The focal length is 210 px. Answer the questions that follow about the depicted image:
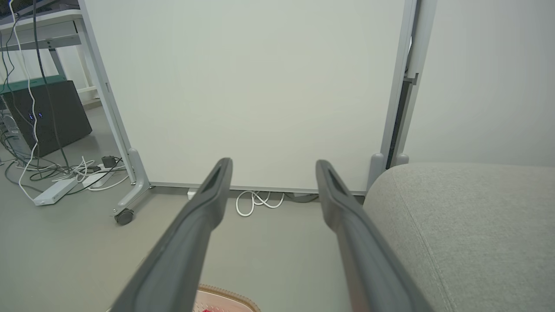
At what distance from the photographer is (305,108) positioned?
2.263 ft

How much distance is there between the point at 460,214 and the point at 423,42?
493mm

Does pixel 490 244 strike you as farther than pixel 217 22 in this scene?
No

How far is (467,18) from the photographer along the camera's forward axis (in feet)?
1.686

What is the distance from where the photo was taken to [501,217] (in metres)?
0.273

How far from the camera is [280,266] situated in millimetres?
631

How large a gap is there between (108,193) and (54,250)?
13.27 inches

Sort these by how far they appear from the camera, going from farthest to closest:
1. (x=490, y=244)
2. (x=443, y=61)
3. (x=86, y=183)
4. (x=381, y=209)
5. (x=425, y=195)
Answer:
1. (x=86, y=183)
2. (x=443, y=61)
3. (x=381, y=209)
4. (x=425, y=195)
5. (x=490, y=244)

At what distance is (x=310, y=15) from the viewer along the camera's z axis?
1.872 feet

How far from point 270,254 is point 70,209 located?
3.085ft

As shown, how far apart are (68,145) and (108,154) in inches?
22.17

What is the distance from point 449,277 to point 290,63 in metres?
0.599

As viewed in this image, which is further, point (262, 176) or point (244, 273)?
point (262, 176)

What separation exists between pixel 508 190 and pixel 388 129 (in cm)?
39.0

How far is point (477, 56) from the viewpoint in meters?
0.547

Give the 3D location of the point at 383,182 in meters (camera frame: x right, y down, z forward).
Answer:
(0.233, 0.059, 0.457)

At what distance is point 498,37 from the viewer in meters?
0.518

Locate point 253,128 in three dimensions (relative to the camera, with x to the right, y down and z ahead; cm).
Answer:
(-7.8, -9.2, 75.0)

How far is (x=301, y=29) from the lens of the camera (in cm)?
59.0

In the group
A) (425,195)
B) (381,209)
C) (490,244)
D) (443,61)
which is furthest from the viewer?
(443,61)

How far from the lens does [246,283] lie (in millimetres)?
587

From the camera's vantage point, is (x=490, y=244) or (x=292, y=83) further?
(x=292, y=83)

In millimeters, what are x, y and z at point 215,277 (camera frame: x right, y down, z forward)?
(-173, 356, 606)
